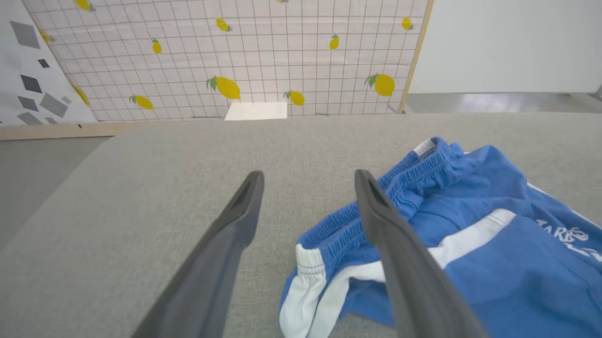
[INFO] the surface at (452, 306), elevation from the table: 142 mm
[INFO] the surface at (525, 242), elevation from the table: 30 mm
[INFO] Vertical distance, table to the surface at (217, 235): 138 mm
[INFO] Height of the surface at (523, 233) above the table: 29 mm
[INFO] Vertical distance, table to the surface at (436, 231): 24 mm
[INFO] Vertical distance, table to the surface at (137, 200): 0 mm
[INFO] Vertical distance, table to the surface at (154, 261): 0 mm
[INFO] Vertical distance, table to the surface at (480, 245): 21 mm
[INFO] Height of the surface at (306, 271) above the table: 41 mm
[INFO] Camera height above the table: 204 mm
